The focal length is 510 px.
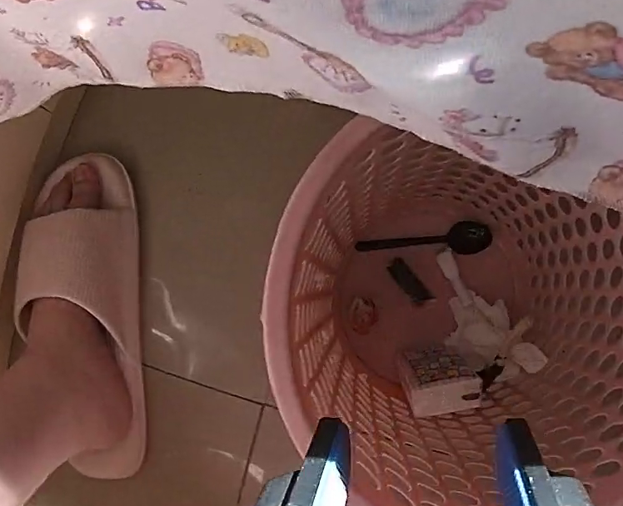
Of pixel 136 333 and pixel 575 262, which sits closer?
pixel 575 262

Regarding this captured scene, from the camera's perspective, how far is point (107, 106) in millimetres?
433

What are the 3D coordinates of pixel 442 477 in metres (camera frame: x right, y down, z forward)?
(0.075, 0.135, 0.278)

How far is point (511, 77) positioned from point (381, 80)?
28 mm

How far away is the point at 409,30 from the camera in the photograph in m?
0.086

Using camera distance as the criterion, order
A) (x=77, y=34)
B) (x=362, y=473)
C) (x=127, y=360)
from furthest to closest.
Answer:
(x=127, y=360), (x=362, y=473), (x=77, y=34)

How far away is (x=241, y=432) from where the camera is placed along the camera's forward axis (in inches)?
16.83

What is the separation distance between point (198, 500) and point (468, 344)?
285 mm

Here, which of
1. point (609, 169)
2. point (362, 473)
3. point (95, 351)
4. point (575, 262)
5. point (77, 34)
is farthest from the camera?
point (95, 351)

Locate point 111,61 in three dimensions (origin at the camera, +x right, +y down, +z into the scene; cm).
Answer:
(-7.9, -7.3, 17.6)

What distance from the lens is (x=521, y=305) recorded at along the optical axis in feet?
1.356

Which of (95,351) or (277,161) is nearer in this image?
(95,351)

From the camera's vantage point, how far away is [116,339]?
1.266ft

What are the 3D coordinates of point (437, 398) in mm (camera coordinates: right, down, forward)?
(91, 107, 357)

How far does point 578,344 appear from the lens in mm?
333

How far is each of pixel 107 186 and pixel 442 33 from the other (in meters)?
0.377

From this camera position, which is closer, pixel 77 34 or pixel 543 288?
pixel 77 34

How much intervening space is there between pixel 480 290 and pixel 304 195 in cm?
26.3

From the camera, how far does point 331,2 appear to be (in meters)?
0.082

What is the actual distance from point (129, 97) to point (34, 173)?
10.8cm

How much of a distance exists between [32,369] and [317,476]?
0.999ft

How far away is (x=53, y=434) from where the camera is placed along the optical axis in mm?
305

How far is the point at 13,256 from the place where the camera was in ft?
1.261
